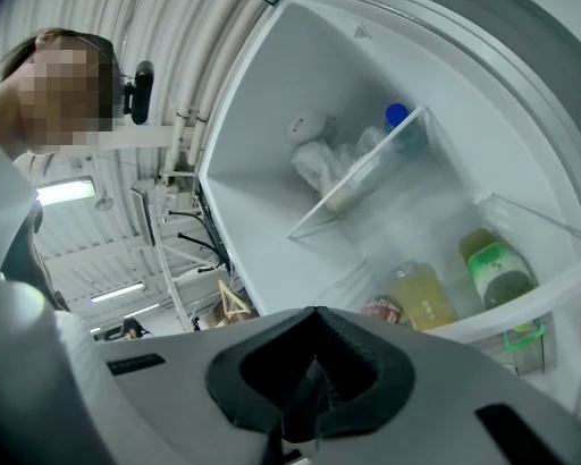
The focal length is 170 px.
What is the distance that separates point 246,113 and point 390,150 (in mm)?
307

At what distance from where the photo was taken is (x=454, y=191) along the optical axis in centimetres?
33.4

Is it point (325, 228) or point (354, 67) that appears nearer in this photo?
point (354, 67)

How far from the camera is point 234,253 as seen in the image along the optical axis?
36.7 cm

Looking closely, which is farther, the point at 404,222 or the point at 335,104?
the point at 404,222

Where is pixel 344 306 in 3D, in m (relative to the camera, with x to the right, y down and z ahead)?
(0.138, 0.200, 0.424)

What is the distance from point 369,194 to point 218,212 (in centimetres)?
45.2

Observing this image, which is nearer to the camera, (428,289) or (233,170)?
(428,289)

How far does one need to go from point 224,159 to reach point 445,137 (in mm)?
466

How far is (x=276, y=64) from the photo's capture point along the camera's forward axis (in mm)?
223

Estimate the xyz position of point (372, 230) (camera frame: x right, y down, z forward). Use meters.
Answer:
(0.280, -0.003, 0.543)

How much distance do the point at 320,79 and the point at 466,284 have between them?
0.674 m

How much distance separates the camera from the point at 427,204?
0.399 meters

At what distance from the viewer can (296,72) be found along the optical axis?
0.813 ft

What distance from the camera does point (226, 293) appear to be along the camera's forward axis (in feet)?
2.520

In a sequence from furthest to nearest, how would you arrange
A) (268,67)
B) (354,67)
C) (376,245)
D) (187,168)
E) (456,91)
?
1. (187,168)
2. (376,245)
3. (354,67)
4. (268,67)
5. (456,91)

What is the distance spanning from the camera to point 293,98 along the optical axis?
0.303 metres

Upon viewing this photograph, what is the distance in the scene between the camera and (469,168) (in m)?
0.188

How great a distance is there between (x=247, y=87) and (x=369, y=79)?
288 millimetres

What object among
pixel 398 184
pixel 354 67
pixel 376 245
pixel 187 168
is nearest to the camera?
pixel 354 67

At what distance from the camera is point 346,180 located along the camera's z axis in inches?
11.67

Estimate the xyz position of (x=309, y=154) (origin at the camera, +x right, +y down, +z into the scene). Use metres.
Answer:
(0.045, -0.204, 0.421)

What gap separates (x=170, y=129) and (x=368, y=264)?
186.6 cm
